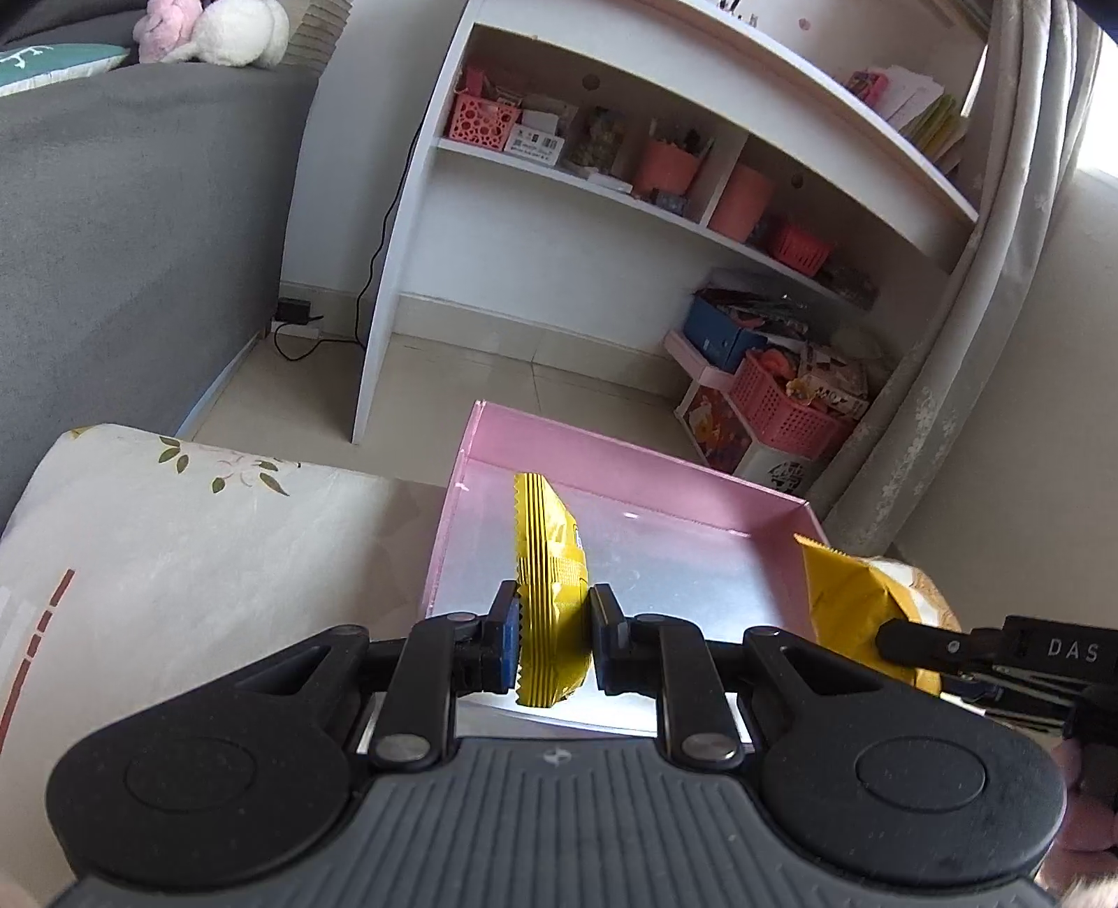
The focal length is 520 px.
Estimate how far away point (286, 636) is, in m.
0.197
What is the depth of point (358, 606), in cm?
22.3
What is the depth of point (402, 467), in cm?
77.9
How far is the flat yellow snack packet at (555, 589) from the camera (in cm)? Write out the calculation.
Real span ≈ 1.9 cm
Opposite edges: (517, 590), (588, 589)
Span in pixels = √((588 - 517)² + (590 - 589)²) = 71 px
Distance from the camera = focal length · real span / span in pixels = 520 · 1.9 / 71 = 13.9 cm
